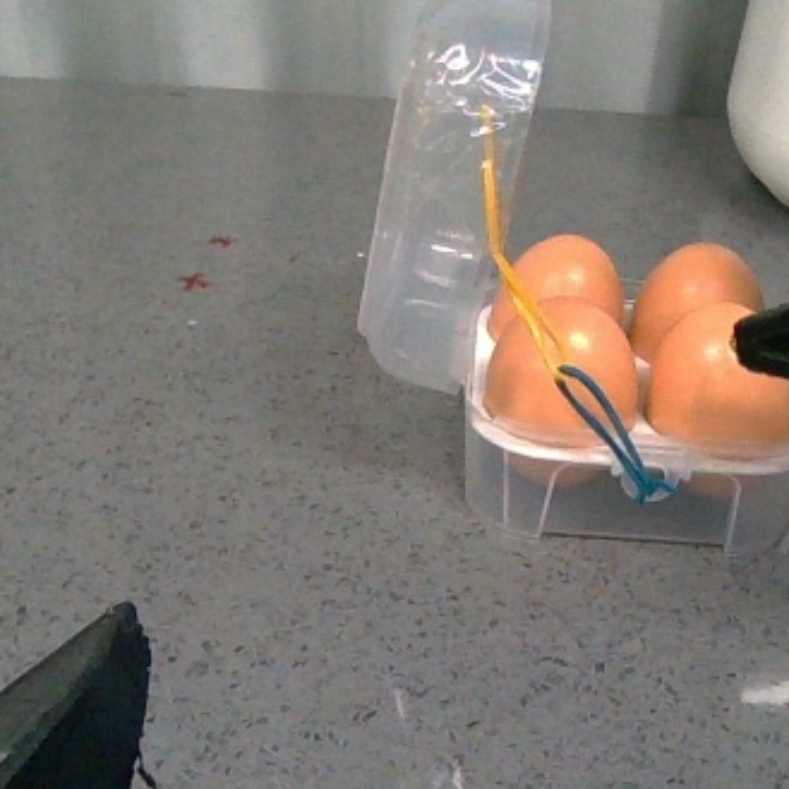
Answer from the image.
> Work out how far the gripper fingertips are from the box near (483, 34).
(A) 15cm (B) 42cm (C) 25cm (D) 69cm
(A) 15cm
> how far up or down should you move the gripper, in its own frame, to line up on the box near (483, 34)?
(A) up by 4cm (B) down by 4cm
(A) up by 4cm
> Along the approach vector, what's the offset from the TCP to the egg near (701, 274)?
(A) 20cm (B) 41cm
(A) 20cm
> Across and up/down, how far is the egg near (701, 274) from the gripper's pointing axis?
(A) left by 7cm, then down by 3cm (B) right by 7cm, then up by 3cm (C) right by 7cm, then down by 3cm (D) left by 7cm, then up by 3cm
(C) right by 7cm, then down by 3cm
